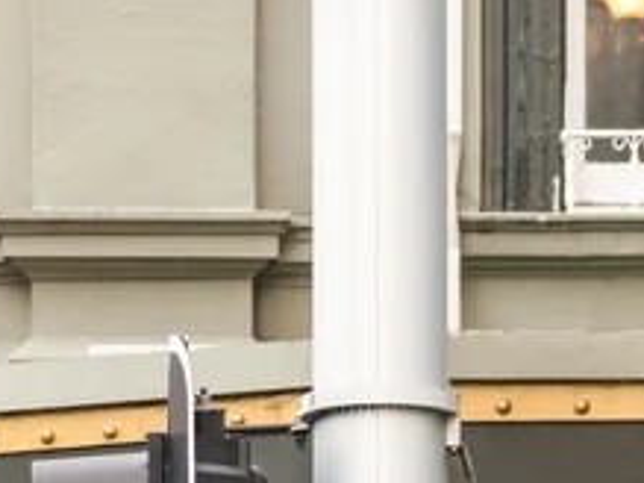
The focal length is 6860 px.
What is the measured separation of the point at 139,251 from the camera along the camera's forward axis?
638 inches

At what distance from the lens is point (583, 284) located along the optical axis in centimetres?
1631

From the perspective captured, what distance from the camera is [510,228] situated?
16.3m

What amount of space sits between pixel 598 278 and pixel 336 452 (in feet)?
18.0

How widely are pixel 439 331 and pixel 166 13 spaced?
566cm

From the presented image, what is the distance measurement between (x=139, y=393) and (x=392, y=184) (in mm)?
3585

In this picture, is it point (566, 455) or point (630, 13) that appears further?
point (630, 13)

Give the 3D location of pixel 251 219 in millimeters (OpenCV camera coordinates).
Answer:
(-166, -52, 16143)

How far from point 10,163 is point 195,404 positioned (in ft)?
18.8

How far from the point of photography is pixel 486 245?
53.3ft

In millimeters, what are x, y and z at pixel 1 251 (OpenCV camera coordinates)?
(-763, 25, 16331)

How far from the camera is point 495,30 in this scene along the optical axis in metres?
16.7

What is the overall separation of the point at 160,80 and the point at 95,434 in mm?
2090

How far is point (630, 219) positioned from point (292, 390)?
1994mm

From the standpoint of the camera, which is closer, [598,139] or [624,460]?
[624,460]

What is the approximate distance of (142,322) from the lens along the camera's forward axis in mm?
16217

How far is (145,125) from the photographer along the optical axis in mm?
16462

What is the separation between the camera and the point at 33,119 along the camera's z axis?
16.6 meters

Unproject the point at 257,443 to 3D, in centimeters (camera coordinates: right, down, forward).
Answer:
(-14, 43, 1465)

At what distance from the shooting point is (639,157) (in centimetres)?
1681
